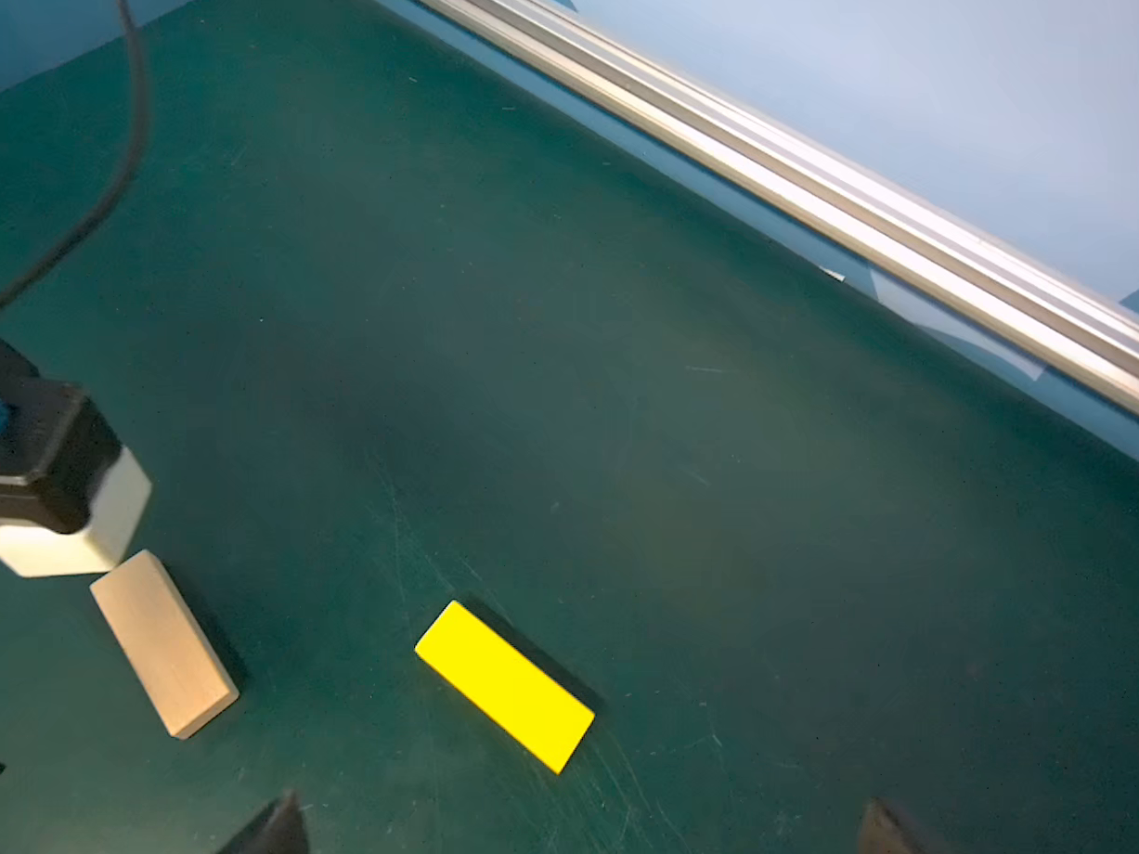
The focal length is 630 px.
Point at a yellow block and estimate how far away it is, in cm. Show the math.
Position in the image: (464, 651)
Opposite edges: (431, 625), (577, 744)
Size in the image = √((577 - 431)² + (744 - 625)²) = 188 px
Real size ≈ 9.2 cm
Depth = focal length × real size / size in the image = 630 × 9.2 / 188 = 30.8 cm
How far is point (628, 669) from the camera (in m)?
0.331
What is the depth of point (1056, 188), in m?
0.351
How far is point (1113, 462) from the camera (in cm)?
40.9
